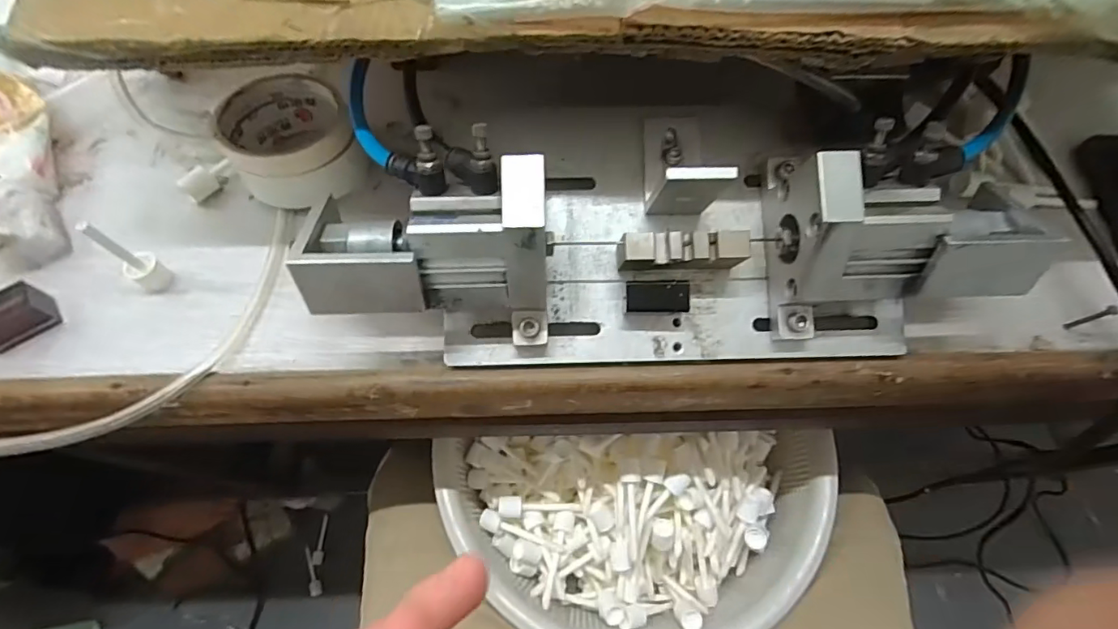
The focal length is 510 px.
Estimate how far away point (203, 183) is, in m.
0.36
